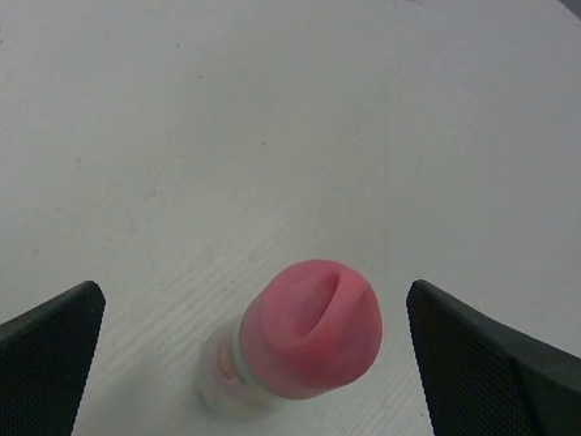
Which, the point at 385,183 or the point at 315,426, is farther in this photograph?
the point at 385,183

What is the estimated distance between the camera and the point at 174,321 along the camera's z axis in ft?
0.885

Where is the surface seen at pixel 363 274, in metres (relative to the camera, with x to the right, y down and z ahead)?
(0.042, 0.033, 0.298)

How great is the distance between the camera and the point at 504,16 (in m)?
0.382

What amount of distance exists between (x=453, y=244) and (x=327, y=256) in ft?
0.267

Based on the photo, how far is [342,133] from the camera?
1.068 feet

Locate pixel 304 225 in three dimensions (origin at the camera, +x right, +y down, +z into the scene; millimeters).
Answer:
(8, 4, 301)

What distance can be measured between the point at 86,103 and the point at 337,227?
6.53 inches

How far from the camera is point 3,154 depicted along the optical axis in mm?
281

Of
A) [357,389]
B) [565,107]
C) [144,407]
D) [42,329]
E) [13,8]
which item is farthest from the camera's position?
[565,107]

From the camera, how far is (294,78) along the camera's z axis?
33.1 cm

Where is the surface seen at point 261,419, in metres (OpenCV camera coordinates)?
(-0.015, 0.106, 0.262)

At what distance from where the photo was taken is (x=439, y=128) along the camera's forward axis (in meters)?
0.340

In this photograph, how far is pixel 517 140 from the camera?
0.349 m

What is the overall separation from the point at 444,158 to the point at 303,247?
0.374 feet

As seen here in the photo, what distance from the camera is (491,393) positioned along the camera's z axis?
95mm

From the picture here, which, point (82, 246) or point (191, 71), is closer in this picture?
point (82, 246)

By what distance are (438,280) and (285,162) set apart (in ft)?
0.380

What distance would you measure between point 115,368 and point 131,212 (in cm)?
8.5

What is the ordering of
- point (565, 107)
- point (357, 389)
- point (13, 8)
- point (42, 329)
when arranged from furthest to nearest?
point (565, 107) → point (13, 8) → point (357, 389) → point (42, 329)

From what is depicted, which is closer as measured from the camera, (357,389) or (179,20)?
(357,389)

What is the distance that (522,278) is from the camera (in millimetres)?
316

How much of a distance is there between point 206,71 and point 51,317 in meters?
0.237
